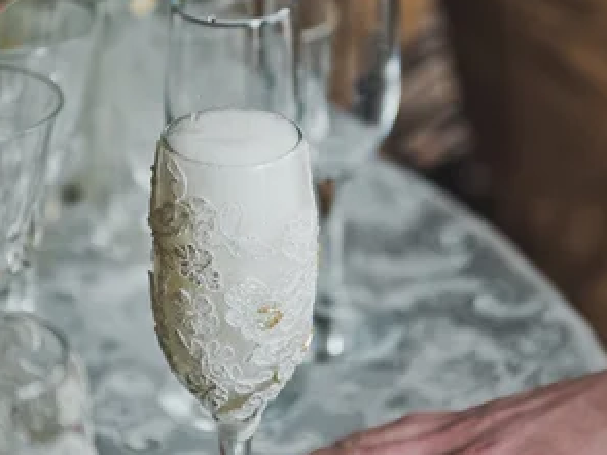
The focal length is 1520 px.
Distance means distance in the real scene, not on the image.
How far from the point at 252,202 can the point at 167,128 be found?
66 millimetres

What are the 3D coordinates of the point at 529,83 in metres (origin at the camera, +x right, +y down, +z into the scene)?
(0.30, -0.19, 2.05)

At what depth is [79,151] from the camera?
1.14 m

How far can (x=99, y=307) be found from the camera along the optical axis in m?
1.05

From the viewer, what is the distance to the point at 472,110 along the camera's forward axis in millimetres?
2166

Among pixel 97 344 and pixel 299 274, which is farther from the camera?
pixel 97 344

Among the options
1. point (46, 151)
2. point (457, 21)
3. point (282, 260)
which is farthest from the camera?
point (457, 21)

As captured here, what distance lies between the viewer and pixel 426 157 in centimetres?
218

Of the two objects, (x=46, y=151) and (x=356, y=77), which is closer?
(x=46, y=151)

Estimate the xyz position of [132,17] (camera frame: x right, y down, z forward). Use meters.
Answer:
(-0.12, -0.15, 1.10)

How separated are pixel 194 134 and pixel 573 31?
1388 millimetres

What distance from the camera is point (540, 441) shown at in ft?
2.64

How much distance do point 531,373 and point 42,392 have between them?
1.55 ft

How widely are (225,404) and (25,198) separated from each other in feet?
0.62

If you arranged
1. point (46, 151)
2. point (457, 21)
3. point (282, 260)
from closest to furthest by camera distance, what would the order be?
point (282, 260) → point (46, 151) → point (457, 21)

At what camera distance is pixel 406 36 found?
2.10m

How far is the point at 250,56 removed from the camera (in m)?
0.89

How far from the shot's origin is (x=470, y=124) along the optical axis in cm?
219

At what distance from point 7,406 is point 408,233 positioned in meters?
0.63

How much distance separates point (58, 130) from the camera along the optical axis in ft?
3.18

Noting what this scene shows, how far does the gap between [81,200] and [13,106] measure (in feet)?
0.89

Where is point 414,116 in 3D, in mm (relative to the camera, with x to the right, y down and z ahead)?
(163, -163, 2237)
